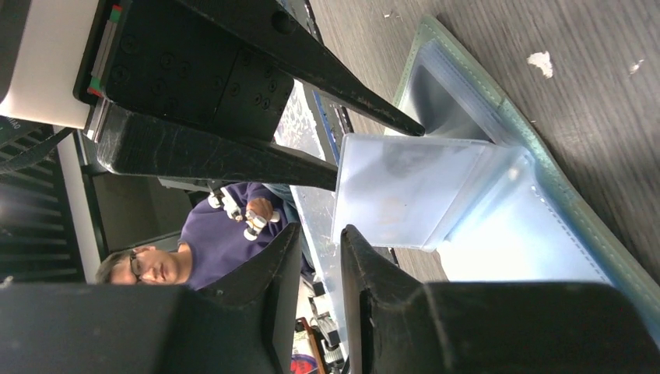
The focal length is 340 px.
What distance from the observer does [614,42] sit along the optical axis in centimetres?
8.6

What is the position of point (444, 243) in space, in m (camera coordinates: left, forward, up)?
(-0.065, 0.186, -0.029)

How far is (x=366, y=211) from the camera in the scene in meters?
0.15

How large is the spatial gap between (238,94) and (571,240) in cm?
14.3

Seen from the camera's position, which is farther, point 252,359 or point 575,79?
point 575,79

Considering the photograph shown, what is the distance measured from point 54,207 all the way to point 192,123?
418.3 cm

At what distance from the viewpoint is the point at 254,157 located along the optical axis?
13.8 centimetres

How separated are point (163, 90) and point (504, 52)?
0.12 metres

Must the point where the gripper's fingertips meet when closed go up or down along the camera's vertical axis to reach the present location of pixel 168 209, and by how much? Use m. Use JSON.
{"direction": "down", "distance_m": 0.200}

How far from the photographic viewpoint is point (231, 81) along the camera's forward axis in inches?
5.91

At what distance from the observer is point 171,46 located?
0.12 metres

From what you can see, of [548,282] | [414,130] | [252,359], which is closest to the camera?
[548,282]

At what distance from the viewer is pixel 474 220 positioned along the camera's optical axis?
155mm

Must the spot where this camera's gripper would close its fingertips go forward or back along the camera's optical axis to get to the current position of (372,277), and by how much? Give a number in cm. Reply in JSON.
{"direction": "back", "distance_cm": 6.4}

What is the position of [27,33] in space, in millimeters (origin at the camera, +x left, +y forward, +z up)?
(87, 97, 46)

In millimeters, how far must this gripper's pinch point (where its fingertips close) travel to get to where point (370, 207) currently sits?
26

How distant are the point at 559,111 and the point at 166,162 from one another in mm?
133

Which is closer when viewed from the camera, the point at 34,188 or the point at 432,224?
the point at 432,224

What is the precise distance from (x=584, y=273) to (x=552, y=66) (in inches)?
2.59

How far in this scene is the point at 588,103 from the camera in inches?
3.79

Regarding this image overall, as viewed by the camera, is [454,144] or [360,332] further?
[454,144]

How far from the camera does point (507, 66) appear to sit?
0.12 meters

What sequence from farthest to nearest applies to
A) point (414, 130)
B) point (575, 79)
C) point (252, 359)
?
point (414, 130), point (575, 79), point (252, 359)

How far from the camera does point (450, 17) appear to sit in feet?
0.46

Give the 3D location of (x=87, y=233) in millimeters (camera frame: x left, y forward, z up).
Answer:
(2492, 3485, -440)

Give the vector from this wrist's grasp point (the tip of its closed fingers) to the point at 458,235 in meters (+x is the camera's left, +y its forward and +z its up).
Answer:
(-0.070, 0.022, -0.005)

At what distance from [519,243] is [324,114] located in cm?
26.9
